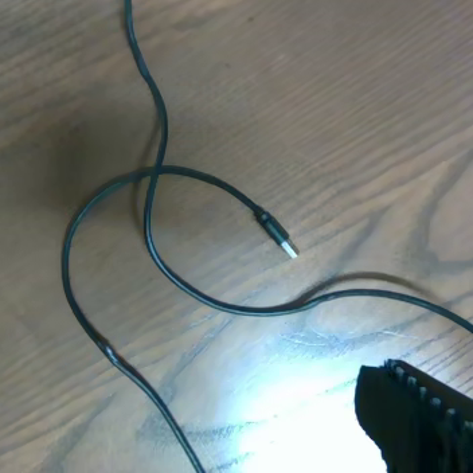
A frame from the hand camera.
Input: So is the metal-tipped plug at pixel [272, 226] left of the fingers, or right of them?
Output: Right.
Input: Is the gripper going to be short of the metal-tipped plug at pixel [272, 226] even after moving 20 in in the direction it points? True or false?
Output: False.
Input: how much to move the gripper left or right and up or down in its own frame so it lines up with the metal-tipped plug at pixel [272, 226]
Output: Right 2.6 in, down 2.1 in.
